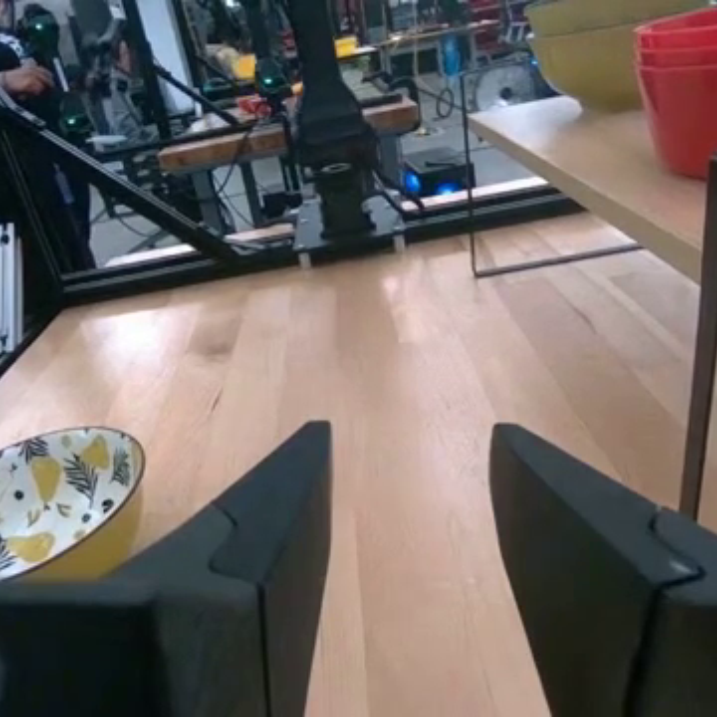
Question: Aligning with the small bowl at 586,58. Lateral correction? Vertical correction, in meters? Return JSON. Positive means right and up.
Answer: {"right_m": 0.145, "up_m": 0.094}

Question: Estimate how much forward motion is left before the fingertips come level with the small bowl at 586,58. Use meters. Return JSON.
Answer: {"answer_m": 0.378}

